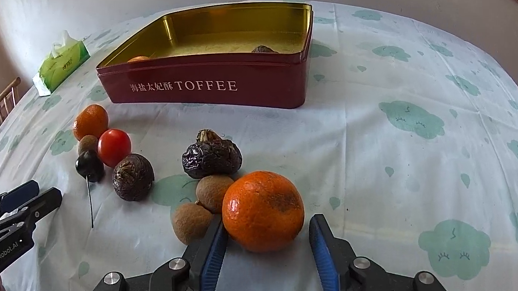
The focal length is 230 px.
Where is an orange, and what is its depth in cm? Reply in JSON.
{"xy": [262, 205], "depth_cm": 9.8}
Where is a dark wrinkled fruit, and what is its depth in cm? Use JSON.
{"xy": [133, 177], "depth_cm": 13.4}
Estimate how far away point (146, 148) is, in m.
0.173
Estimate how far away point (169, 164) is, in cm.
16.2
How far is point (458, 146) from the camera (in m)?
0.155
